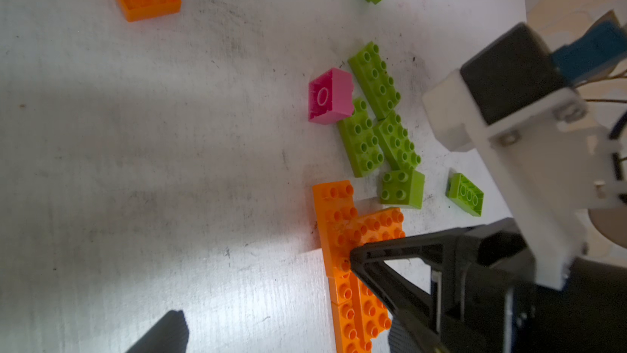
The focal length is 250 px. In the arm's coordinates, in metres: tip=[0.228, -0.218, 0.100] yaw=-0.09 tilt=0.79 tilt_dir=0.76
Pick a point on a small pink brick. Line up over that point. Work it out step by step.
Small pink brick: at (332, 88)
Spot straight below the gripper: (216, 274)
Error right in the image ≈ 0.071 m
Error up in the image ≈ 0.121 m
Image right, in the arm's axes = (cos(yaw), sin(yaw)) = (cos(-0.09), sin(-0.09)) = (0.996, -0.090)
Image up, in the arm's axes = (-sin(yaw), cos(yaw)) = (0.090, 0.996)
Move = error right × image right + error up × image up = 0.071 × (0.996, -0.090) + 0.121 × (0.090, 0.996) = (0.082, 0.114) m
Goal = tip + move = (0.228, -0.218) + (0.082, 0.114) = (0.310, -0.104) m
Length of the move = √(0.082² + 0.114²) = 0.140 m
Already lined up (within 0.02 m)? 0.140 ≥ 0.02, so no
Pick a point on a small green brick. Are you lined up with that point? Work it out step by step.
Small green brick: at (357, 132)
Spot straight below the gripper: (216, 274)
Error right in the image ≈ 0.117 m
Error up in the image ≈ 0.101 m
Image right, in the arm's axes = (cos(yaw), sin(yaw)) = (cos(-0.09), sin(-0.09)) = (0.996, -0.090)
Image up, in the arm's axes = (-sin(yaw), cos(yaw)) = (0.090, 0.996)
Move = error right × image right + error up × image up = 0.117 × (0.996, -0.090) + 0.101 × (0.090, 0.996) = (0.126, 0.090) m
Goal = tip + move = (0.228, -0.218) + (0.126, 0.090) = (0.354, -0.128) m
Length of the move = √(0.126² + 0.090²) = 0.155 m
Lined up (within 0.02 m)? 0.155 ≥ 0.02, so no
